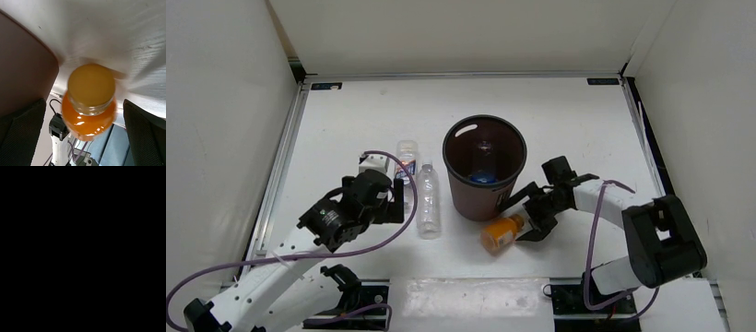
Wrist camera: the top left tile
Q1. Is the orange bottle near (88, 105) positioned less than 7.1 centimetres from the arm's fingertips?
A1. Yes

